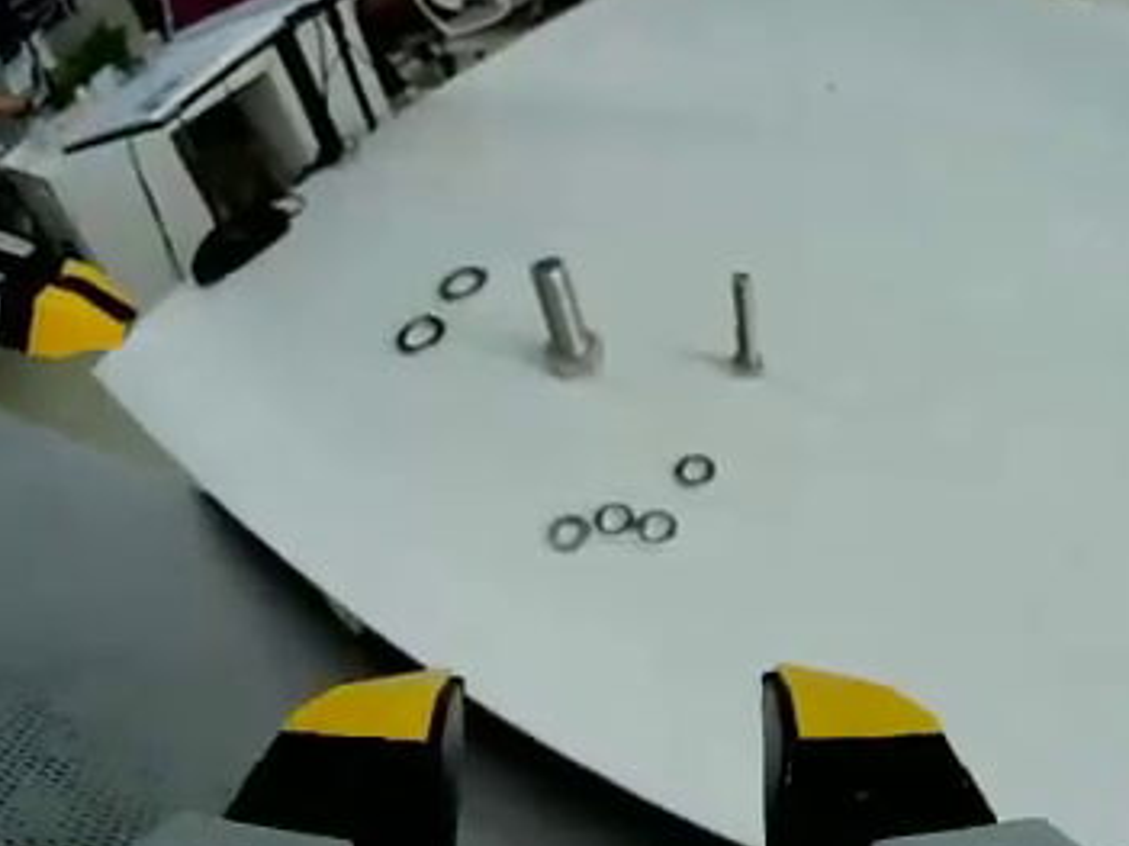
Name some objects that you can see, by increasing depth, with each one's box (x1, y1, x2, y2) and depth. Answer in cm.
metal bolt: [730, 270, 766, 376], 34.3 cm
metal bolt: [531, 257, 601, 376], 36.5 cm

